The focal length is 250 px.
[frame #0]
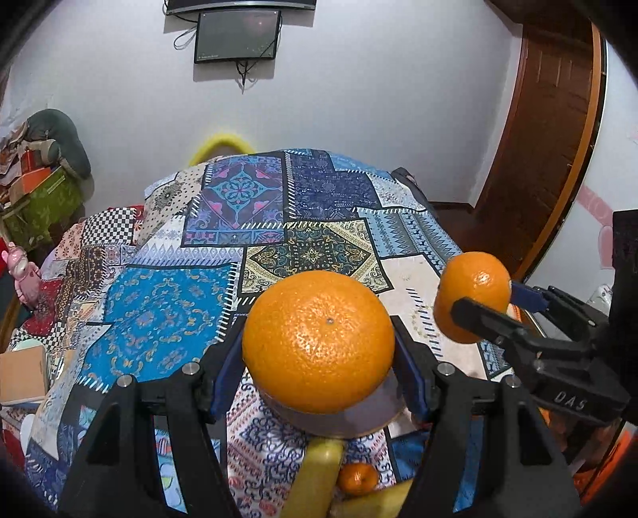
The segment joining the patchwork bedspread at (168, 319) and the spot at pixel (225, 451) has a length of 18.9 centimetres.
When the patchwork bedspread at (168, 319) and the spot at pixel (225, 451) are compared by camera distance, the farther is the patchwork bedspread at (168, 319).
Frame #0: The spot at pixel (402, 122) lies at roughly 132.5 centimetres from the camera.
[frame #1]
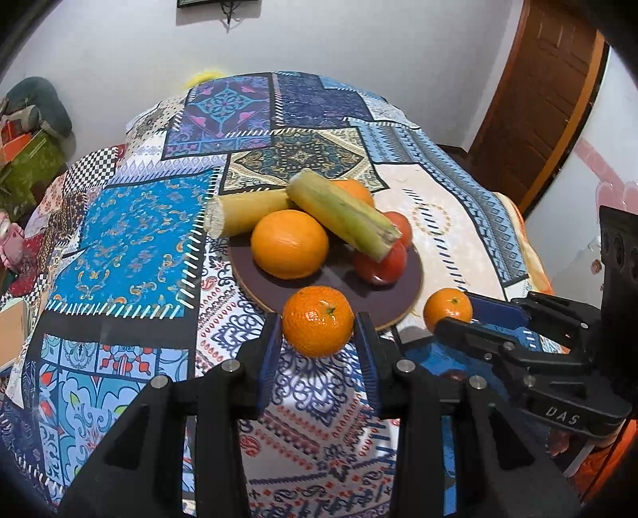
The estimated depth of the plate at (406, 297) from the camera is 21.1 centimetres.
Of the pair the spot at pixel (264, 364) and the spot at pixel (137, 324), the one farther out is the spot at pixel (137, 324).
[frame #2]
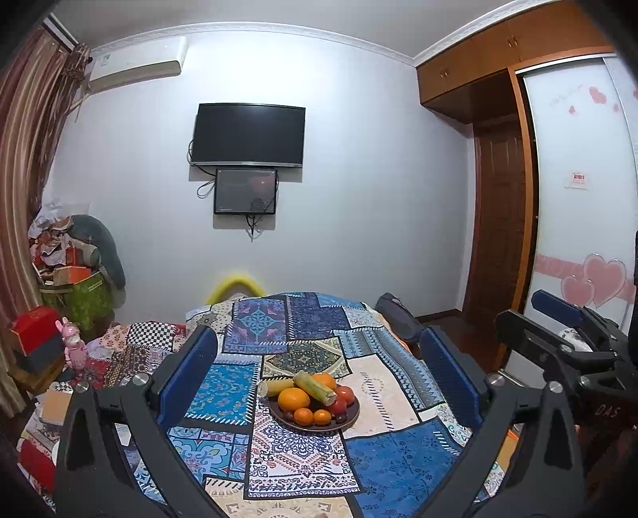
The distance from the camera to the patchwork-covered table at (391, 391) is 48.4 centimetres.
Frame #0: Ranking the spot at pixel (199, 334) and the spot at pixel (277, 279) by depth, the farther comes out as the spot at pixel (277, 279).
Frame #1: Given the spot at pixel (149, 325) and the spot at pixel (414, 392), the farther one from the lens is the spot at pixel (149, 325).
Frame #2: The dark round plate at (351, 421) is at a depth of 39.2 centimetres.
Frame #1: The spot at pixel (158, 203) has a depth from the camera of 27.1 centimetres.
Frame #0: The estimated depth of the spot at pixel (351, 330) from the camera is 8.6 centimetres.
